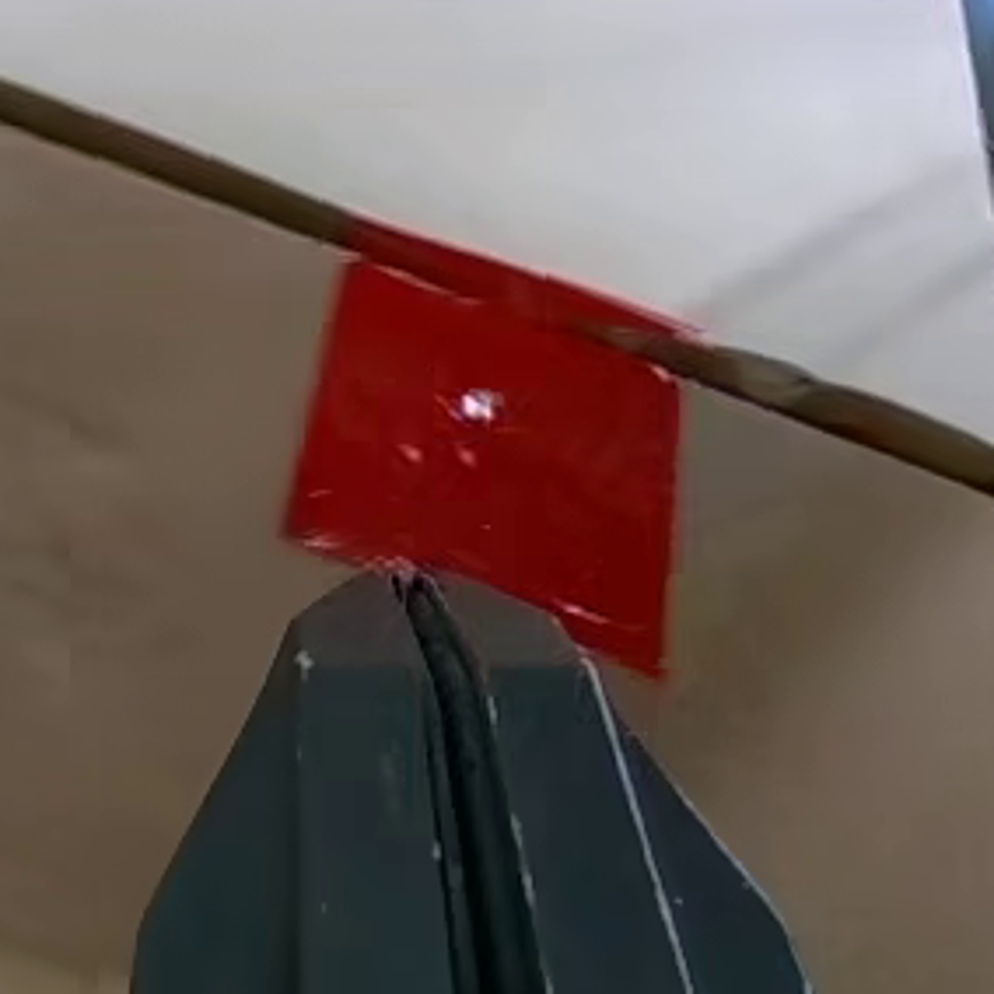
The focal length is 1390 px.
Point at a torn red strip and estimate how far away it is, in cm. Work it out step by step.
Location: (488, 446)
Opposite edges: (314, 392), (672, 525)
Apparent span = √((672 - 314)² + (525 - 392)²) = 382 px
Physical span ≈ 4.2 cm
Depth = focal length · physical span / apparent span = 1390 · 4.2 / 382 = 15.3 cm
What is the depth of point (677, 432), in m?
0.157
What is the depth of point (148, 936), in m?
0.063
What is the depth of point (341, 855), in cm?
6.2
